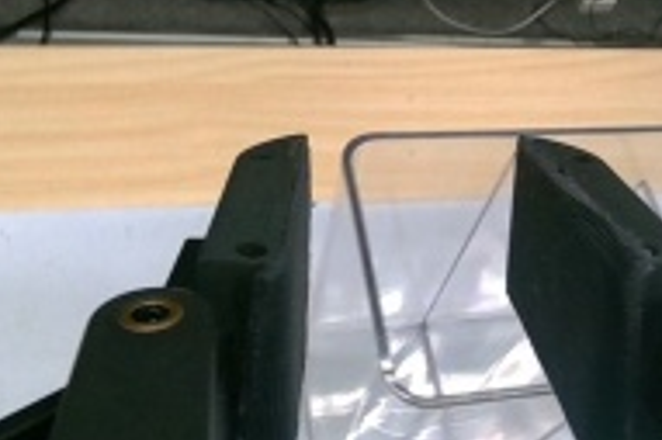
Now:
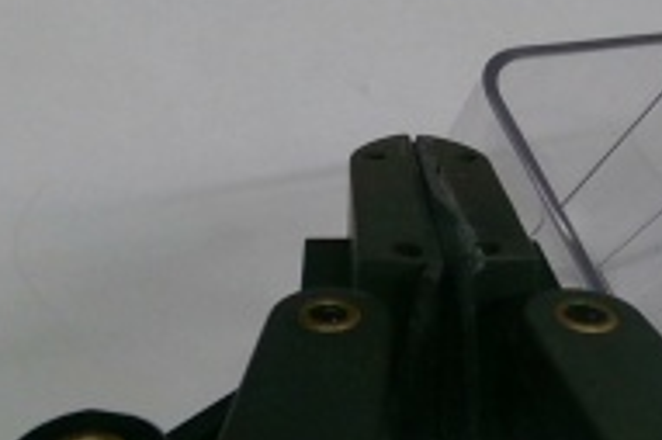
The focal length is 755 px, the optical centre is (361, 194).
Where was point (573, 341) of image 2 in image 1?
on the gripper
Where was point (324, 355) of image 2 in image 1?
on the gripper
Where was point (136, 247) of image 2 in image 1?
out of view
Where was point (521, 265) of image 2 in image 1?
on the gripper
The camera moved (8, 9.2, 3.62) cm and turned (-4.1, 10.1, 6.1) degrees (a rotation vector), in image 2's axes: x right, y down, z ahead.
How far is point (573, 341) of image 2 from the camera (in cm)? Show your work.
Same point in image 1: it moves with the camera, so can't triangulate
Estimated depth ~ 7.1 cm
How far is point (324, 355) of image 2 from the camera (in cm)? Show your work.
Same point in image 1: it moves with the camera, so can't triangulate
Estimated depth ~ 6.9 cm
